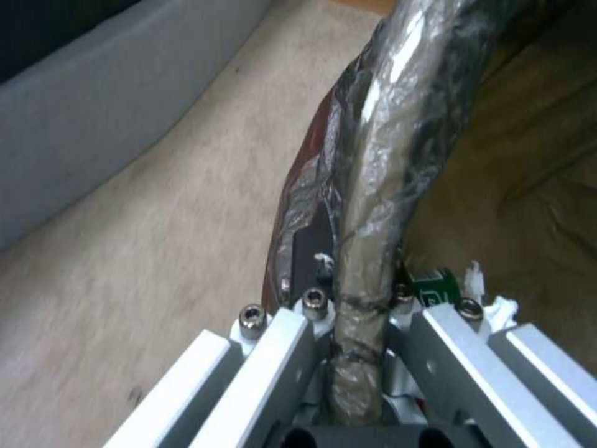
Tell me how far it is between the surface at (x=60, y=429) and the surface at (x=46, y=258). (in cm) A rough figure will do. About 21 cm, straight-line.
Depth of the surface at (x=89, y=185) from the viewer? (in cm) A rough figure will do. Around 50 cm.
Camera-wise, the surface at (x=89, y=330) or the surface at (x=60, y=429), which is closer? The surface at (x=60, y=429) is closest.
